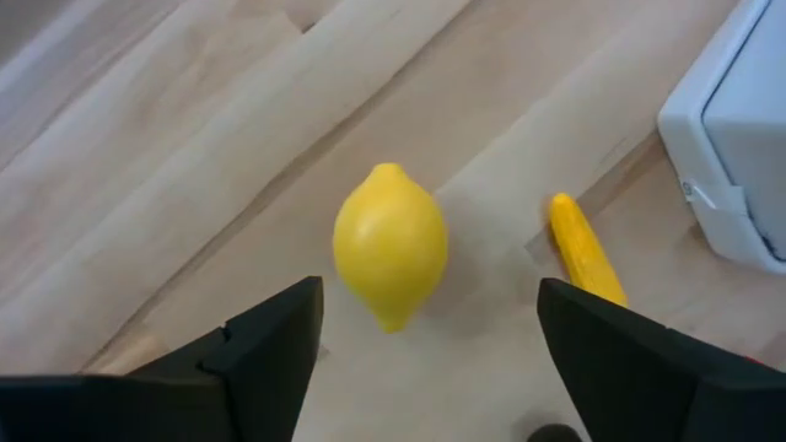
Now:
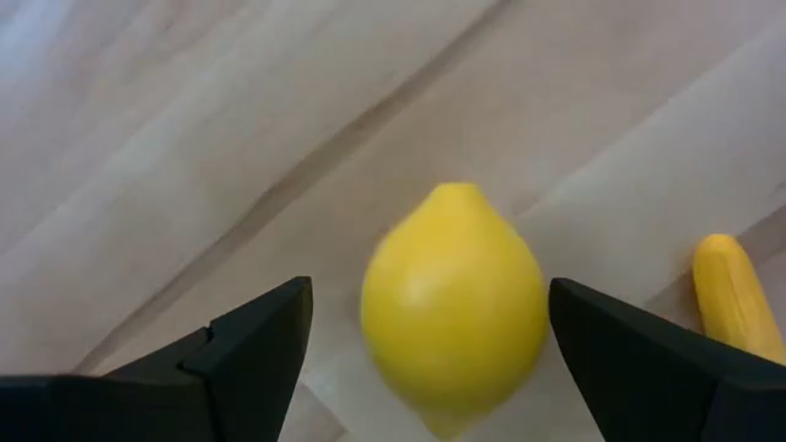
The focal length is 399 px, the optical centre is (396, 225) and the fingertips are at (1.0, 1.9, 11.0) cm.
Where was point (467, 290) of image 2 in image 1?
[397, 226]
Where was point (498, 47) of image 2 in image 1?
[415, 84]
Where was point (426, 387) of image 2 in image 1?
[376, 293]
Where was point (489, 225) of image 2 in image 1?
[408, 188]
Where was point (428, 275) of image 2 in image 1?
[374, 220]
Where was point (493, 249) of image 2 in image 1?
[412, 203]
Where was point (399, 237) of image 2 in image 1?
[357, 202]
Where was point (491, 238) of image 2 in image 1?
[410, 195]
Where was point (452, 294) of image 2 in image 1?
[389, 229]
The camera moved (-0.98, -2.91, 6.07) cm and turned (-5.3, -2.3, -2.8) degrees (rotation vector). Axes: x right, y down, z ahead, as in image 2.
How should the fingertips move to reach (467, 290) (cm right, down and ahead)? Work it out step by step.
Same point in image 1: (397, 226)
Lens distortion: small
With the camera's turn undone = (397, 226) rotated by (5.3, 2.3, 2.8) degrees = (414, 189)
Disparity in y = 189 - 290 = -101 px
Pixels from centre = 189 - 225 = -36 px
Depth = (focal length * move down - pixels from centre * move ahead) / disparity = (399 * (-2.91) - (-36) * 6.07) / (-101) = (-1161.09 - (-218.52)) / (-101) = -942.57 / (-101) = 9.3 cm
Right of the camera = (x - centre x) * depth / focal length = (467 - 396) * 9.3 / 399 = 1.7 cm
Down from the camera = (y - centre y) * depth / focal length = (290 - 225) * 9.3 / 399 = 1.5 cm
From the fingertips = (right, down, depth) - fingertips = (1.7, 1.5, 9.3) - (1.0, 1.9, 11.0) = (0.7, -0.4, -1.7) cm
If I closed now, would that point be between the fingertips? yes
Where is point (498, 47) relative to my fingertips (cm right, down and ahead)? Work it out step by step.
Same point in image 1: (415, 84)
Lens distortion: small
With the camera's turn undone = (415, 84) rotated by (5.3, 2.3, 2.8) degrees = (440, 42)
Disparity in x = 440 - 498 = -58 px
Pixels from centre = 440 - 396 = 44 px
Depth = (focal length * move right - pixels from centre * move ahead) / disparity = (399 * (-0.98) - 44 * 6.07) / (-58) = (-391.02 - 267.08) / (-58) = -658.1 / (-58) = 11.3 cm
Right of the camera = (x - centre x) * depth / focal length = (498 - 396) * 11.3 / 399 = 2.9 cm
Down from the camera = (y - centre y) * depth / focal length = (47 - 225) * 11.3 / 399 = -5.0 cm
From the fingertips = (right, down, depth) - fingertips = (2.9, -5.0, 11.3) - (1.0, 1.9, 11.0) = (1.9, -6.9, 0.3) cm
If I closed now, would that point be between the fingertips? no
